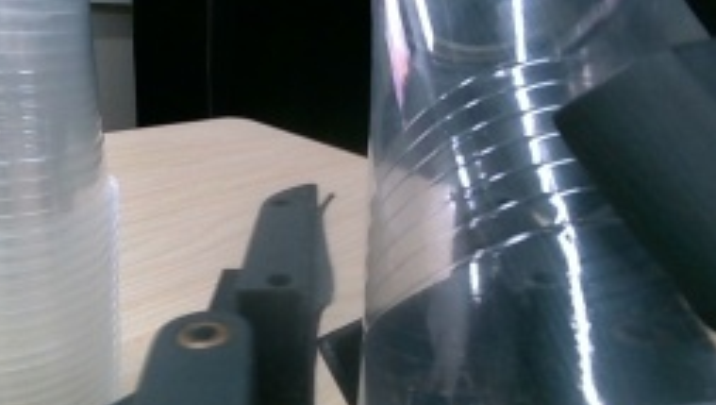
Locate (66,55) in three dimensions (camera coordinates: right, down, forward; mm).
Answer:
(-81, -41, 166)

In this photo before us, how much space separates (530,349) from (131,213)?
373 mm

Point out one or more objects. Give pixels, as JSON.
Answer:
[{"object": "clear cup", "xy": [519, 210]}]

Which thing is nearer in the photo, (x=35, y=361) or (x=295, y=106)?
(x=35, y=361)

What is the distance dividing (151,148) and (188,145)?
3.6cm

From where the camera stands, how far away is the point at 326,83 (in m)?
1.391

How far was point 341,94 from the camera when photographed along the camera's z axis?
1374 millimetres

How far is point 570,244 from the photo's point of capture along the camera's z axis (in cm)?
8.5

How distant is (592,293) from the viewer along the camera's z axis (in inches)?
3.20

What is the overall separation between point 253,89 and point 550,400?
4.930 feet

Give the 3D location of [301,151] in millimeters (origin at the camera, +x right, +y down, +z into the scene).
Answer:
(-57, -51, 612)

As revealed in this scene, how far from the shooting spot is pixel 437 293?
0.097 meters

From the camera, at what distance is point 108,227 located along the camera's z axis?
190mm

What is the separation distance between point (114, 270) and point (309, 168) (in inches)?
14.42

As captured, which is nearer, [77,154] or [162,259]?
[77,154]

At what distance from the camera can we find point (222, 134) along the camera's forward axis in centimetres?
62.8

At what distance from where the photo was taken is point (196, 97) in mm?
1544

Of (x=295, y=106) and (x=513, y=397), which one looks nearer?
(x=513, y=397)
